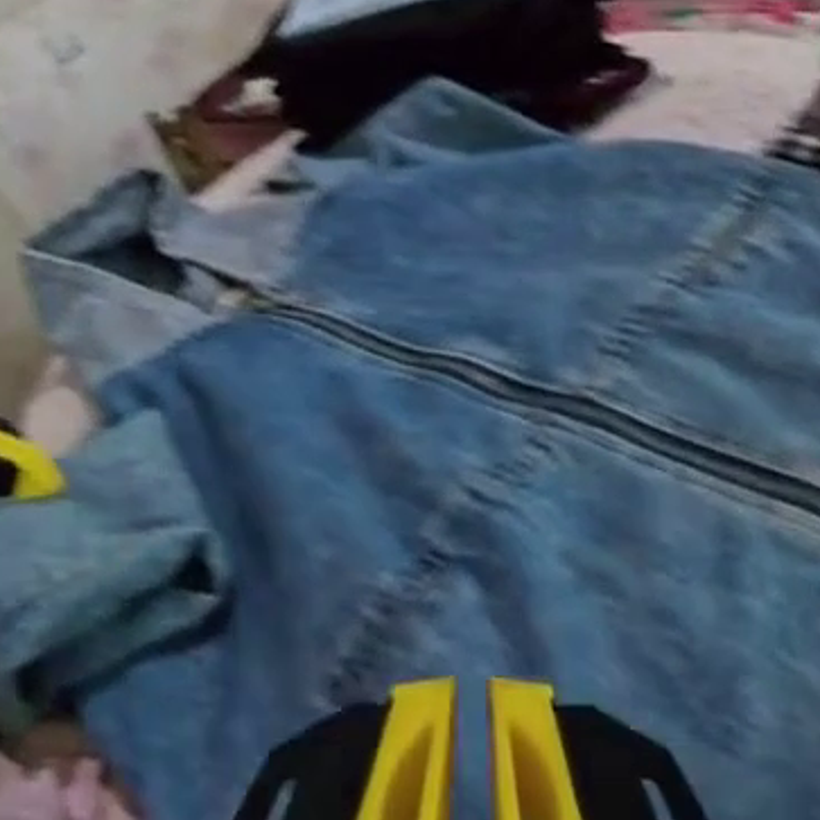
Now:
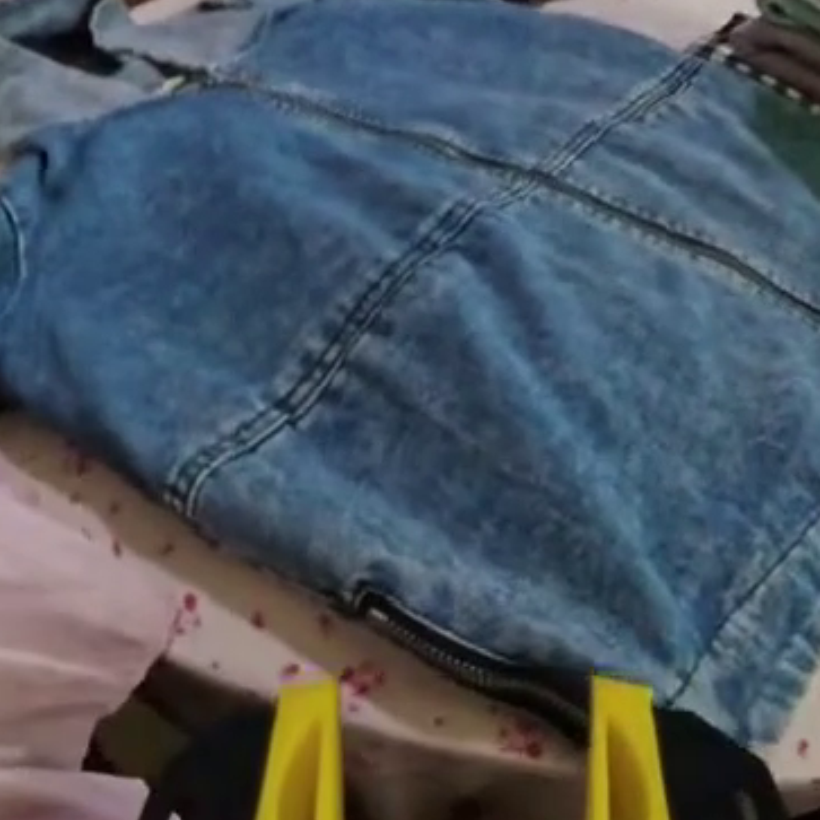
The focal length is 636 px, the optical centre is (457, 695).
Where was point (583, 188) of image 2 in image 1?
[633, 415]
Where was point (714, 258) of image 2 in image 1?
[794, 498]
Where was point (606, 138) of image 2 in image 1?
[663, 324]
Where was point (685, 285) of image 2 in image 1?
[748, 562]
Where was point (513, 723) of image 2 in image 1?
out of view
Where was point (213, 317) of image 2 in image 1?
[233, 661]
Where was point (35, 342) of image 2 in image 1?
[87, 667]
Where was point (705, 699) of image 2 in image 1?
out of view
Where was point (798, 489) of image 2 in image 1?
out of view
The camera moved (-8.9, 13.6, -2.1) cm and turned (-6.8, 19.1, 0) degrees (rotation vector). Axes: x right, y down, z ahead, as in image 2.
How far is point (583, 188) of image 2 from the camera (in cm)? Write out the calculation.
Match in image 1: (633, 415)
Lens distortion: too large to triangulate
Depth by eye ≈ 32.0 cm
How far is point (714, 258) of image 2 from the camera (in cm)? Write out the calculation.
Match in image 1: (794, 498)
Lens distortion: too large to triangulate
Depth by eye ≈ 30.7 cm
